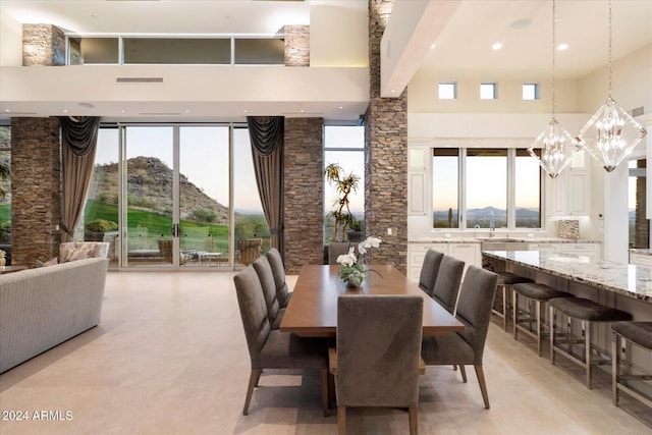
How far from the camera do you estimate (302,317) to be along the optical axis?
2211 millimetres

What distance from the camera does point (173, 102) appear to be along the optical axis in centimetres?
606

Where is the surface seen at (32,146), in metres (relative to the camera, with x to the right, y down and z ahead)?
(-5.96, -1.45, 7.29)

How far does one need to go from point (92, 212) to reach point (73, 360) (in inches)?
215

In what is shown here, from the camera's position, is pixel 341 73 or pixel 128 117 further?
pixel 128 117

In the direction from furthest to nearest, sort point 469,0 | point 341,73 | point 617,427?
1. point 341,73
2. point 469,0
3. point 617,427

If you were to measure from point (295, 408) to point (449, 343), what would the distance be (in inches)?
44.6

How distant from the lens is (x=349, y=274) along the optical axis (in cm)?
297

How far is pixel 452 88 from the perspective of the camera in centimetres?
687

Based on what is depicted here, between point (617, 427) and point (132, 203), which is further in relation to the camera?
point (132, 203)

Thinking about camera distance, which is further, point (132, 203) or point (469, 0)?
point (132, 203)

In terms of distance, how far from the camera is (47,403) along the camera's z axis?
255 centimetres

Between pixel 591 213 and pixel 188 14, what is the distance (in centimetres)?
798

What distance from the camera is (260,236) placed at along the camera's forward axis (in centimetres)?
780

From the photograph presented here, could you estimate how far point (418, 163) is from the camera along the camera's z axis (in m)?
6.40

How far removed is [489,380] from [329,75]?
4914mm

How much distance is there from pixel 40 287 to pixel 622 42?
8.22 metres

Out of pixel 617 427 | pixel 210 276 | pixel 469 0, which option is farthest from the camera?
pixel 210 276

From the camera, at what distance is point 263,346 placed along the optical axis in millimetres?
2367

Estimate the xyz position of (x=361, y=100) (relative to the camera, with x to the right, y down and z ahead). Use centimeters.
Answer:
(58, -194, 594)

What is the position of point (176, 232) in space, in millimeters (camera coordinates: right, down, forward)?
(-3258, 334, 7840)

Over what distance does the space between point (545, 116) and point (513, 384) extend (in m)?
5.43

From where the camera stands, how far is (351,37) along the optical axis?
607cm
